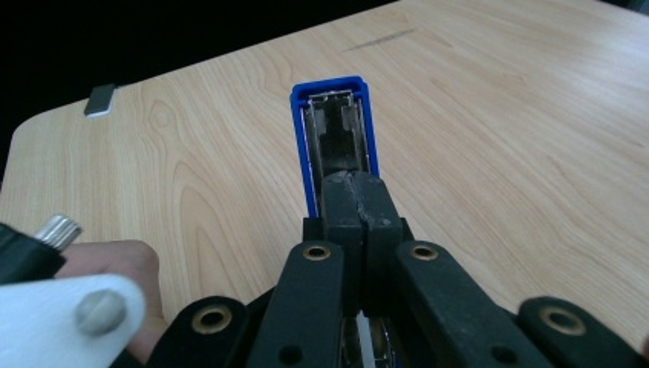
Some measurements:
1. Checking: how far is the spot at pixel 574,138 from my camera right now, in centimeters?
23.1 cm.
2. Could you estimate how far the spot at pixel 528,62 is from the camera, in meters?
0.299 m.
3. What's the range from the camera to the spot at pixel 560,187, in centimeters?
20.5 cm.
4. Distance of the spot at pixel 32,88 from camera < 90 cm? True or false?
True.
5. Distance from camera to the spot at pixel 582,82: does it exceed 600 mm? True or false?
False.
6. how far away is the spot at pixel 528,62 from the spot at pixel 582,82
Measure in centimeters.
4.7 cm.
